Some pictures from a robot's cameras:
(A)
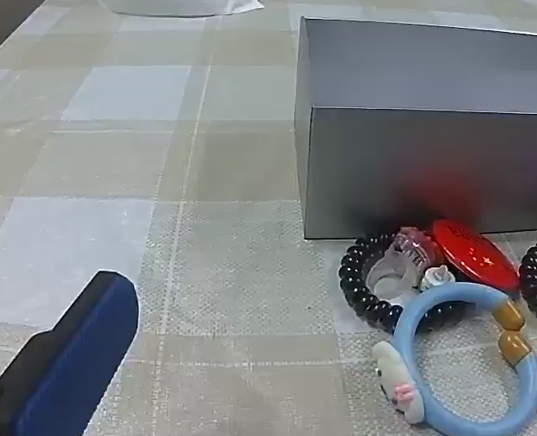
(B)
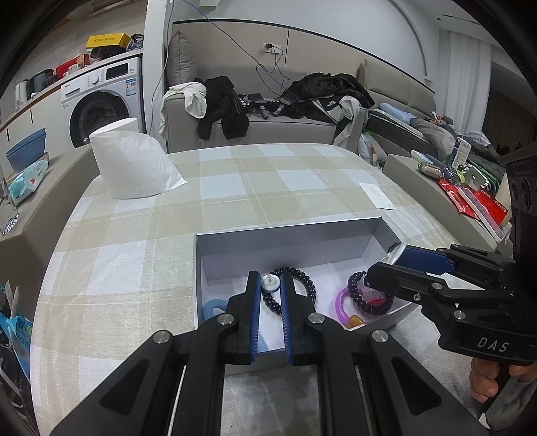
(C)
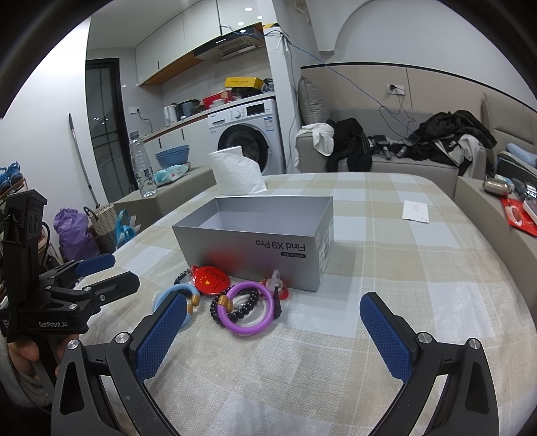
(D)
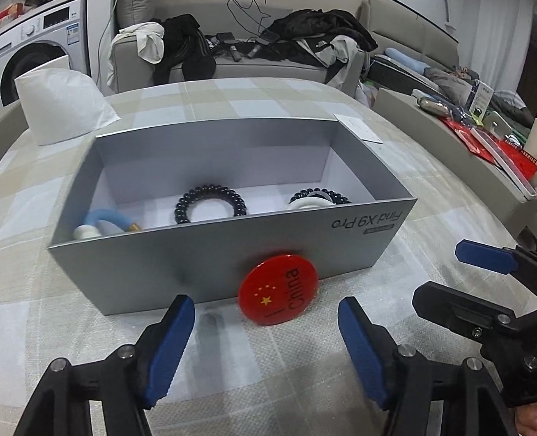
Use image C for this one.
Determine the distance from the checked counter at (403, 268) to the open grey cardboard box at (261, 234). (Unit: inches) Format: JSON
{"result_in": 6}
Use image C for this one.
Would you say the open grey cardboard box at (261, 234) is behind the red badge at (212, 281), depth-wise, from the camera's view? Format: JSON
{"result": false}
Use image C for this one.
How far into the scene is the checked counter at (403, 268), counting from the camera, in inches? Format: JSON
{"result_in": 8}
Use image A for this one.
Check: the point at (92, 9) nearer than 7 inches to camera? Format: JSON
{"result": false}
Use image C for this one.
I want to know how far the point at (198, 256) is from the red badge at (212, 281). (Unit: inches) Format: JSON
{"result_in": 2}
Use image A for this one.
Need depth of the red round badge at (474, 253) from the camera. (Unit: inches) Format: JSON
{"result_in": 7}
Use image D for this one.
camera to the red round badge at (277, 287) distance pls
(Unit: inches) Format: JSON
{"result_in": 5}
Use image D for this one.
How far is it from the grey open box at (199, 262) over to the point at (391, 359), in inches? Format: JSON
{"result_in": 3}
